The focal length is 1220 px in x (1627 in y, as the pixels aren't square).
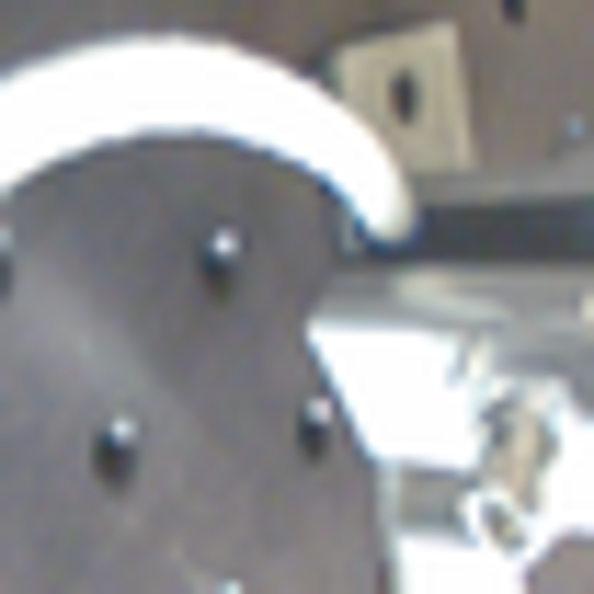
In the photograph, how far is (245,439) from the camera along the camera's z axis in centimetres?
16.1

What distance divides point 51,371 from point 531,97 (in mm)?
105

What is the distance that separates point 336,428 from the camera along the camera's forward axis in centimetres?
17.2

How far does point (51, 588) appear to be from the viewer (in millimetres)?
138

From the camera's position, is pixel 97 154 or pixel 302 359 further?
pixel 302 359

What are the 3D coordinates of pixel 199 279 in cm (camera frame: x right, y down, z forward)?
(-1.3, -0.2, 15.6)

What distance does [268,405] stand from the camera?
0.163 meters

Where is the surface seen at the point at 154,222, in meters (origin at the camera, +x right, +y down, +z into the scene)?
(-0.018, -0.007, 0.150)

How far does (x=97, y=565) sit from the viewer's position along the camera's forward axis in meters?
0.143

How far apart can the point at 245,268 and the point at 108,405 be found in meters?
0.026

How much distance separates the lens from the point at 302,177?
0.169 meters

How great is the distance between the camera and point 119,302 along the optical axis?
0.147 meters

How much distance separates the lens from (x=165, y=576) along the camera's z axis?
150mm

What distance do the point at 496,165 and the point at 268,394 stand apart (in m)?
0.060

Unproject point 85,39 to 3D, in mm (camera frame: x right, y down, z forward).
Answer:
(-25, -23, 144)

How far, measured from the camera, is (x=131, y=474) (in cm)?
14.7

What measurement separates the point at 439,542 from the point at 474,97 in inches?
2.27

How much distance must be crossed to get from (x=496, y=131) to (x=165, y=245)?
0.073 meters
